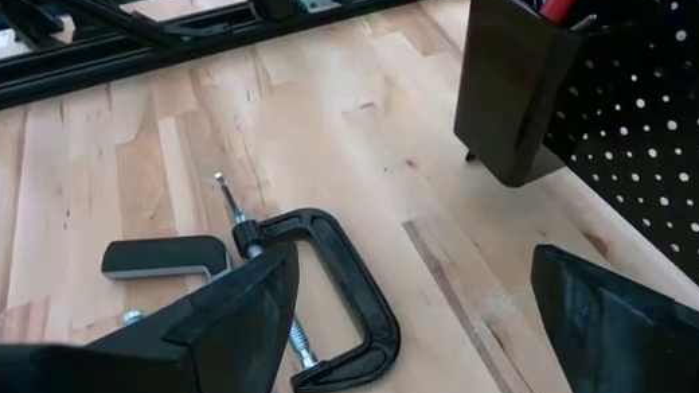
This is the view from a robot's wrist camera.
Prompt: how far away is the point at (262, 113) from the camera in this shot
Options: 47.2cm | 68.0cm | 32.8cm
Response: 47.2cm

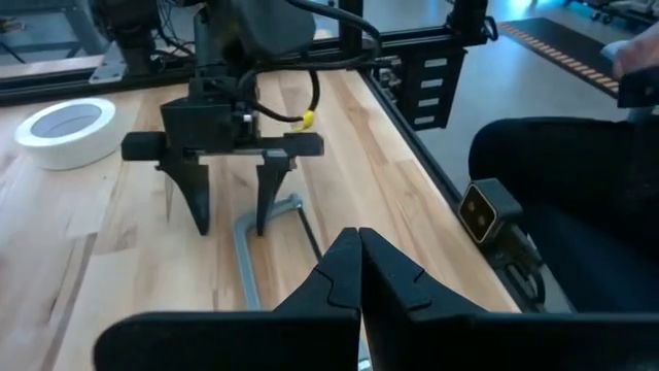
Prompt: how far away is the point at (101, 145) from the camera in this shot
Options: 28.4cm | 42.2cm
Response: 42.2cm

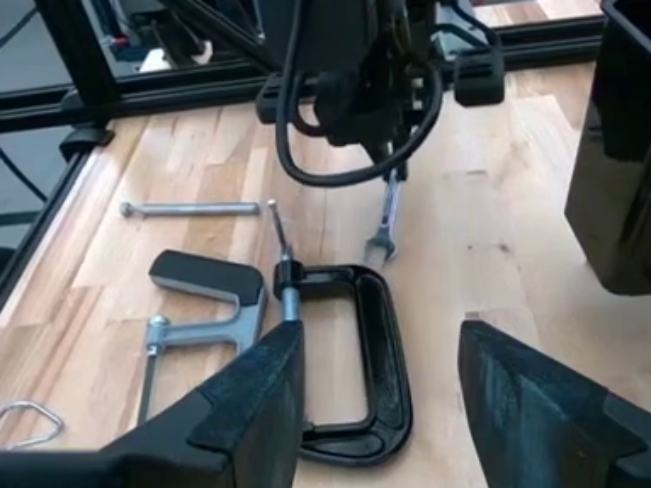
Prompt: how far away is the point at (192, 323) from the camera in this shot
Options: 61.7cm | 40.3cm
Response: 40.3cm

